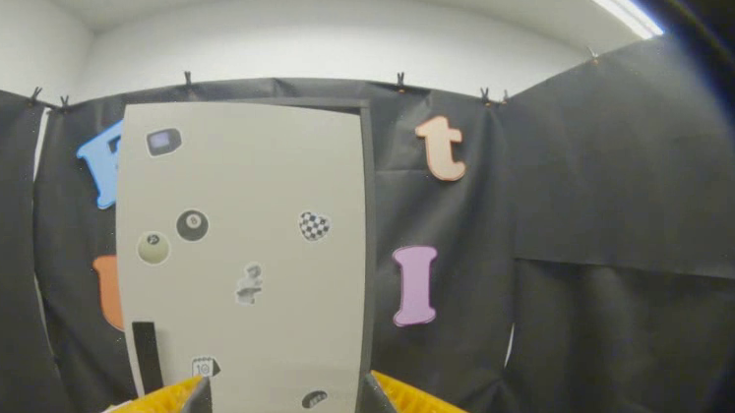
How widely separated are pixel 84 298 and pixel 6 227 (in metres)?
0.45

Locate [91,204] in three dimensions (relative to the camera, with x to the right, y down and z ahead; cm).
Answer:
(-96.0, -6.3, 84.3)

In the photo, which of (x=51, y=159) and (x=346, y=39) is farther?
(x=346, y=39)

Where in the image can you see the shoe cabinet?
(246, 291)

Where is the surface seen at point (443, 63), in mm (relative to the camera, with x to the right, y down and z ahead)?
(373, -724, 1267)

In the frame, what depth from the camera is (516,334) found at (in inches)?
39.54

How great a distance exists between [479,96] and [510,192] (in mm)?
470

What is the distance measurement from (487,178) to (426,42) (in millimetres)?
759

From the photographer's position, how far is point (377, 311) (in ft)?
3.19

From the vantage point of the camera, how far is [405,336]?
0.98m

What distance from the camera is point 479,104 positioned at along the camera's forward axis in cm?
121.9

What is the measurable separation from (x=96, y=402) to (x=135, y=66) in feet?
5.50

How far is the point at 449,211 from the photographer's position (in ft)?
3.56

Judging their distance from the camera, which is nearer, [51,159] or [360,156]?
[360,156]

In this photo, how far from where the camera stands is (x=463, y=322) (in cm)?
102.4

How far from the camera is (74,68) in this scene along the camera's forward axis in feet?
3.11

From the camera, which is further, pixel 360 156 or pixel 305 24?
pixel 305 24

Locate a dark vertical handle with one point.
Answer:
(146, 355)

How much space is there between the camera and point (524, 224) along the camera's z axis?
1.06 meters
